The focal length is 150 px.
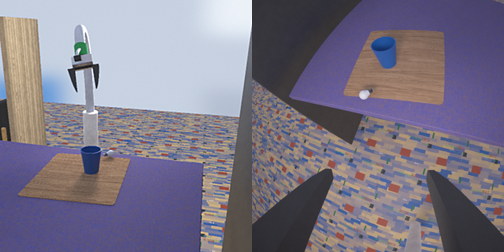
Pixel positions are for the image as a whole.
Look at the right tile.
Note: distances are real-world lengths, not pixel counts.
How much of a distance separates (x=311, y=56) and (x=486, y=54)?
2.797 ft

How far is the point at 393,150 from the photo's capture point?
1.315 metres

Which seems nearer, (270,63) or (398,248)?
(270,63)

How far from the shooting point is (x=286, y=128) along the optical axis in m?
1.779

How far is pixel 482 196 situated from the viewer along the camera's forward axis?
3.140ft

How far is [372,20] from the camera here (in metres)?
0.616

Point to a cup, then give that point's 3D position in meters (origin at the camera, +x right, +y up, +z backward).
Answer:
(385,55), at (0.020, 0.203, -0.401)

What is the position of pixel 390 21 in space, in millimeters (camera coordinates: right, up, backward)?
(50, 490, -580)

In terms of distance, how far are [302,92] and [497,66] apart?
73.2cm

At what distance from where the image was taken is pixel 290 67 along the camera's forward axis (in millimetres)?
635

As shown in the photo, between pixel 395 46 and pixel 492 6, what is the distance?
79.9 cm

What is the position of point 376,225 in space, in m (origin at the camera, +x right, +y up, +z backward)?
(-0.028, -0.863, -1.112)

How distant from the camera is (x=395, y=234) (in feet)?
3.412

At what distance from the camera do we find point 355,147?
142.3 cm

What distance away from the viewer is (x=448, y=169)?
1129mm

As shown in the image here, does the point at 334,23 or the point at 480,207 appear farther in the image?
the point at 480,207

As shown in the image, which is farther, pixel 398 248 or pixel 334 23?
pixel 398 248

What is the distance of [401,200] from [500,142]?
1.035m

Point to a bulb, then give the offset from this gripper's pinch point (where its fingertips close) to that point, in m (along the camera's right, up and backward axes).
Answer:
(365,93), offset (-0.036, 0.136, -0.294)
